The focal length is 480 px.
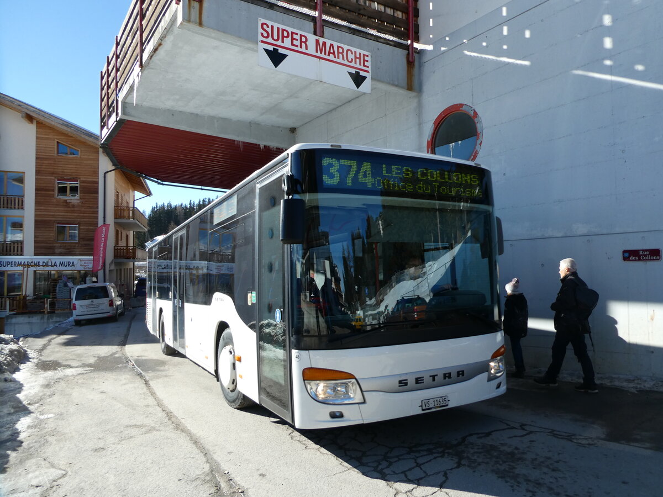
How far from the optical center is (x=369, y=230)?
4379mm

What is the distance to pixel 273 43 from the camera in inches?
334

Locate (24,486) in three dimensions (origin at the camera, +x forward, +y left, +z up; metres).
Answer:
(4.08, 2.58, -2.00)

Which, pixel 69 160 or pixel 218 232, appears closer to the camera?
pixel 218 232

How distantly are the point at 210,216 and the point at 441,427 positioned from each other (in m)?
4.36

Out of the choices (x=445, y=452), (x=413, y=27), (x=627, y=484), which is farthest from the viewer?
(x=413, y=27)

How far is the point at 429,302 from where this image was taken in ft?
14.9

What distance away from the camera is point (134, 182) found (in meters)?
43.1

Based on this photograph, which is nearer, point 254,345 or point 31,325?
point 254,345

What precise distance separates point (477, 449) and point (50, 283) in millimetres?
31624

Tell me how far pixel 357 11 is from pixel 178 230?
5723 mm

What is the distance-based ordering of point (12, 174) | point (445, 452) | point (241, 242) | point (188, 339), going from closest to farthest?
point (445, 452), point (241, 242), point (188, 339), point (12, 174)

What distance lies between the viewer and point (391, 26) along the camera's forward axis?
10.4 meters

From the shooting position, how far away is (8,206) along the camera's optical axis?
29688mm

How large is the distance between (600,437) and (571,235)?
3466mm

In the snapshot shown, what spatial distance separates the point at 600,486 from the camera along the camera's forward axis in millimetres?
3742

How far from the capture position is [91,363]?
10.2 metres

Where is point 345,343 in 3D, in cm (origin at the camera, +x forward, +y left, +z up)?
(415, -12, -82)

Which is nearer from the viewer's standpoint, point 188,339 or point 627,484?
point 627,484

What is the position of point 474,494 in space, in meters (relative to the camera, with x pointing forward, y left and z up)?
(3.64, -1.08, -1.85)

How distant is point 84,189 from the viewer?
103 ft

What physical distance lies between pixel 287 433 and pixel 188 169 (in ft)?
49.6

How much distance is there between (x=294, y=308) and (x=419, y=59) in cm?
803
